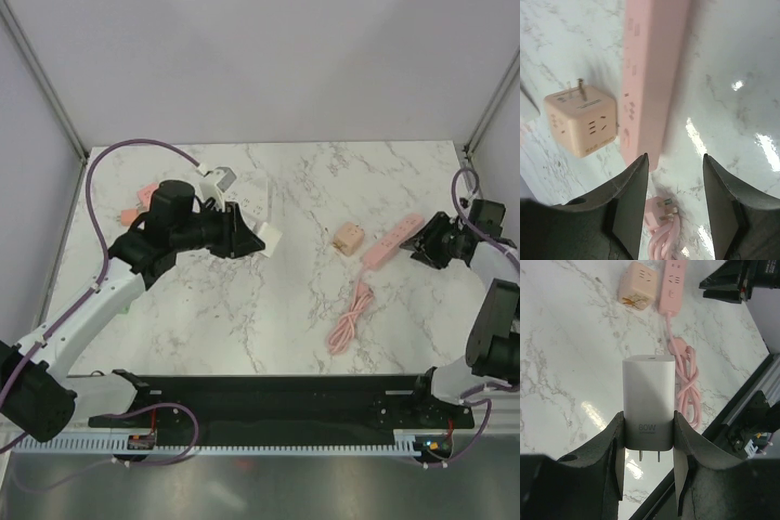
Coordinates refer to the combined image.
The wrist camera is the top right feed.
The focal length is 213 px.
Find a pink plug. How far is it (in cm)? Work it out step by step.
Position in the image: (660, 208)
Edges: (648, 228), (680, 228)
Span in pixels = 680 - 648 = 32 px
True span: about 3.7 cm
Depth = focal length * true span / span in pixels = 213 * 3.7 / 32 = 24.6 cm
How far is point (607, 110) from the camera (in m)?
0.23
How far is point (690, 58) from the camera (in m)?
0.16
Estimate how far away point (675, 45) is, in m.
0.14
